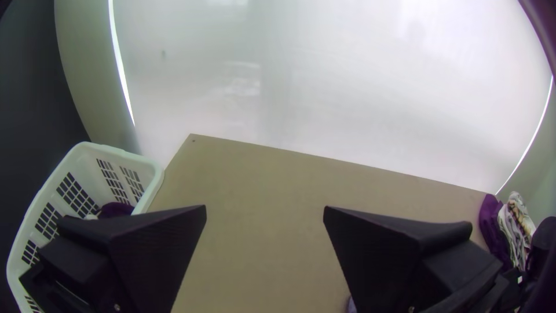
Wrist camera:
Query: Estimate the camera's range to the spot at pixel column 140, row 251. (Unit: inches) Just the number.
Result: 2.0
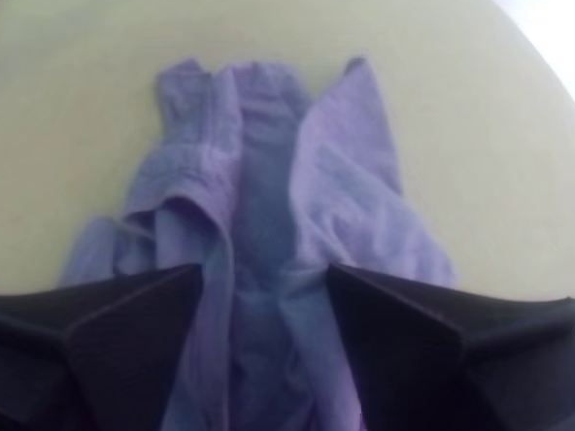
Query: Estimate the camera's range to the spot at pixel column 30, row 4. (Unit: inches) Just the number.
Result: 10.8
